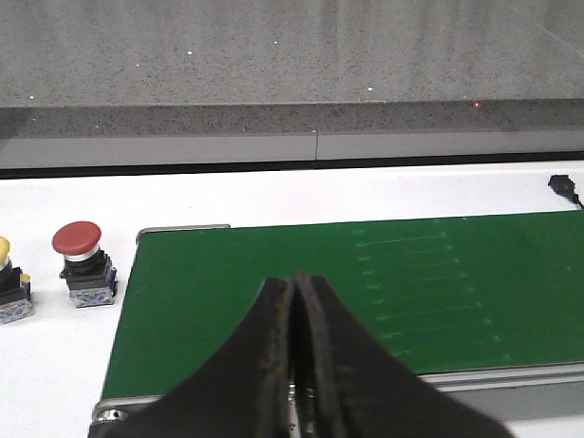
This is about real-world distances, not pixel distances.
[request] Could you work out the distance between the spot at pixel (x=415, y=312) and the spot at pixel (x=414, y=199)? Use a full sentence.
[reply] The vector from the spot at pixel (x=415, y=312) to the spot at pixel (x=414, y=199) has a length of 24 cm.
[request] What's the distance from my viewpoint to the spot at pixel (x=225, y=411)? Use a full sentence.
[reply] The spot at pixel (x=225, y=411) lies at roughly 6 cm from the camera.
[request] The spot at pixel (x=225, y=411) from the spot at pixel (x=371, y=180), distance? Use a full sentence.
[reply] In the real scene, the spot at pixel (x=225, y=411) and the spot at pixel (x=371, y=180) are separated by 53 cm, point to point.
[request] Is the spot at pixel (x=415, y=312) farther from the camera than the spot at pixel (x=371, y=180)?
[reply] Nope.
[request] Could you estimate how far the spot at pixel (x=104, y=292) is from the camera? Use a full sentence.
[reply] The estimated depth of the spot at pixel (x=104, y=292) from the camera is 42 cm.
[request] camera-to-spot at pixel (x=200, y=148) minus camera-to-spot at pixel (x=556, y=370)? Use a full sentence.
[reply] With the spot at pixel (x=556, y=370) set to zero depth, the spot at pixel (x=200, y=148) sits at 26 cm.
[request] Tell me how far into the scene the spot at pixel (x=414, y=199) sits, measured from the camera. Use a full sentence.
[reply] The spot at pixel (x=414, y=199) appears at a camera distance of 55 cm.
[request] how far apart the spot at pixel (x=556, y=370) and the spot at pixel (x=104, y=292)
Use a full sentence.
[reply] The real-world distance between the spot at pixel (x=556, y=370) and the spot at pixel (x=104, y=292) is approximately 36 cm.
